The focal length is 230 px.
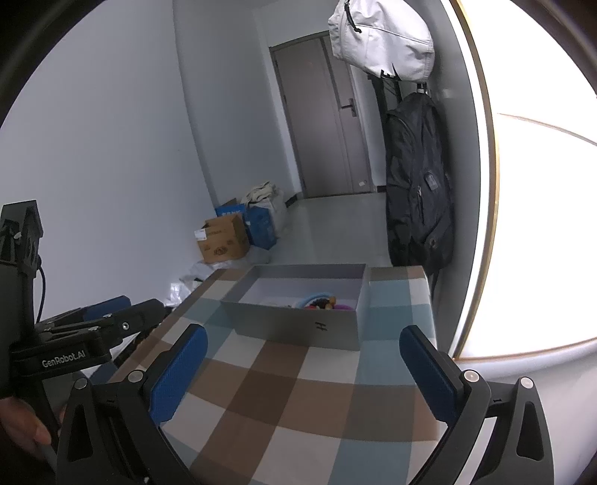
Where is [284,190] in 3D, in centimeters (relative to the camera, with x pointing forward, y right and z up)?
(244.5, -22.3, 75.2)

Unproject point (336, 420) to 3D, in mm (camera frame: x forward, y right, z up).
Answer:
(174, 29, -149)

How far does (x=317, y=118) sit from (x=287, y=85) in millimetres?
550

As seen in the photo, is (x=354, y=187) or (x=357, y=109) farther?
(x=354, y=187)

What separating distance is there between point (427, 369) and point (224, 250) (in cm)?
127.9

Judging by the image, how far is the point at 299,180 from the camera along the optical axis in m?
2.624

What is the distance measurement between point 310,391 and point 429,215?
0.416 meters

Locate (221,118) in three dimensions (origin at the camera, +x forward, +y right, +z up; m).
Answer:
(1.428, -0.640, 1.072)

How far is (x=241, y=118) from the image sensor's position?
1659mm

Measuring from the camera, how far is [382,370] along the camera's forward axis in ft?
0.698

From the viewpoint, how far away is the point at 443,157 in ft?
1.281

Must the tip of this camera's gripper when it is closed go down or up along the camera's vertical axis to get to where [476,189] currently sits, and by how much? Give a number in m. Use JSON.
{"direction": "up", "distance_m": 0.150}

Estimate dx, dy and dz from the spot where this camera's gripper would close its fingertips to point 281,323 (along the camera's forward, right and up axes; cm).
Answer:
(13.4, -2.9, -3.9)

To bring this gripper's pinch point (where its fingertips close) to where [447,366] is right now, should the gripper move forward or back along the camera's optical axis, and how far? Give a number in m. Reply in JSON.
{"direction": "back", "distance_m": 0.062}

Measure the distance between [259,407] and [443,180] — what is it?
0.507 meters

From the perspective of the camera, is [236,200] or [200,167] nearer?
[200,167]

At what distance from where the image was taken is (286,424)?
17.9 cm

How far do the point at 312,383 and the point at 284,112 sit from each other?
2688 millimetres

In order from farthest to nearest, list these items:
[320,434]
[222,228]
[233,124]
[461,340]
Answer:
[233,124]
[222,228]
[461,340]
[320,434]

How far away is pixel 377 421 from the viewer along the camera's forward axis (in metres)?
0.163

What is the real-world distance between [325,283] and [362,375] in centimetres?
14.9

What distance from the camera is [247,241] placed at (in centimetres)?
136.5

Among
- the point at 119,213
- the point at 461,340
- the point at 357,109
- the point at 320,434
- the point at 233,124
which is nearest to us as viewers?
the point at 320,434

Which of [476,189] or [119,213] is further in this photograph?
[119,213]

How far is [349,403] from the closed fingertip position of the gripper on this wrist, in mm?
125

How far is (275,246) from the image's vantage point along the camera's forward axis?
5.403 ft

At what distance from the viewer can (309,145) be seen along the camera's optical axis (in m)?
2.380
